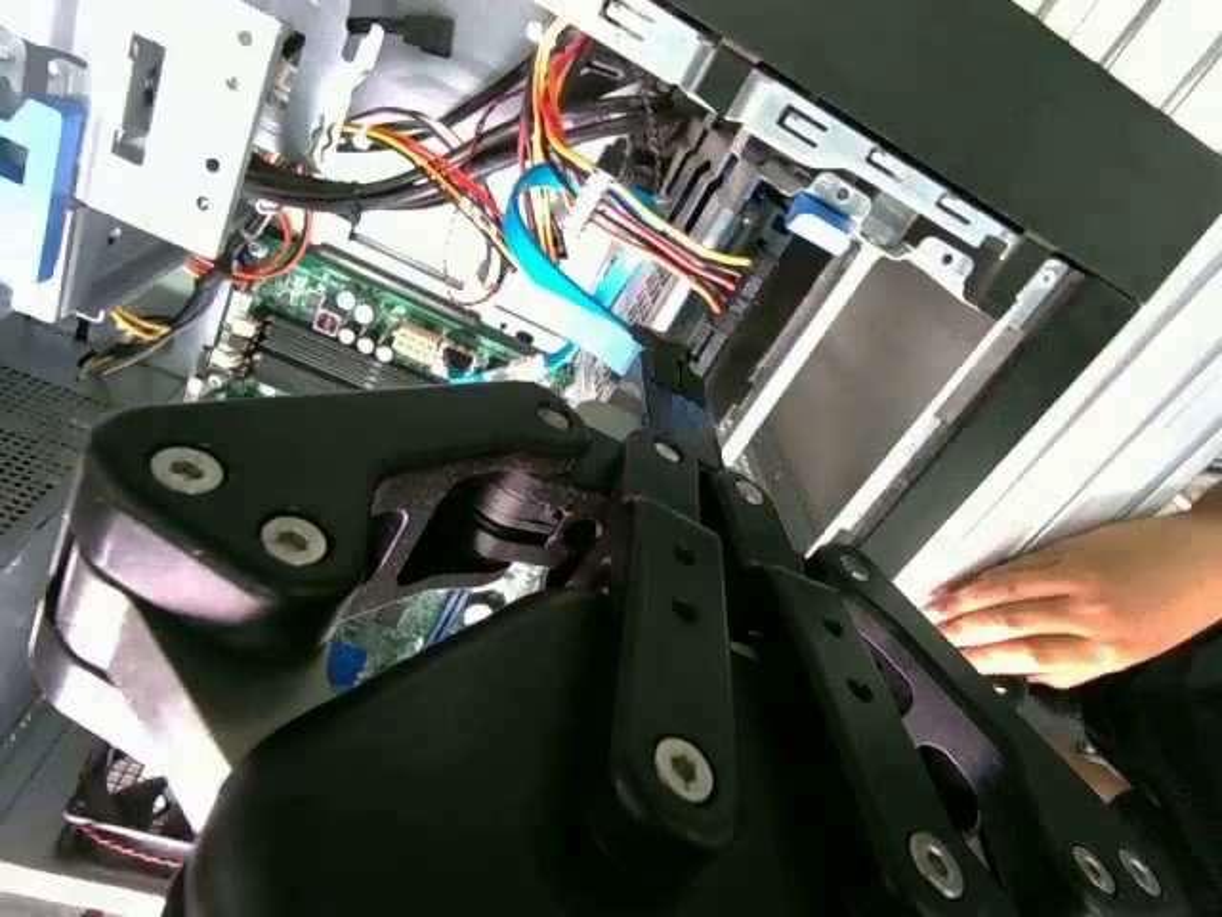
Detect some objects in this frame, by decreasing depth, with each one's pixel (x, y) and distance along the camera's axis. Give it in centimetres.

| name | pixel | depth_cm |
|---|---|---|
| green circuit board | [396, 633] | 45.3 |
| green circuit board | [310, 295] | 34.5 |
| multicolored wire bundle | [136, 327] | 30.4 |
| black cable bundle | [495, 151] | 27.2 |
| multicolored wire bundle | [472, 199] | 26.9 |
| multicolored wire bundle | [713, 276] | 20.4 |
| blue plastic part | [808, 216] | 19.1 |
| blue plastic part | [589, 325] | 16.4 |

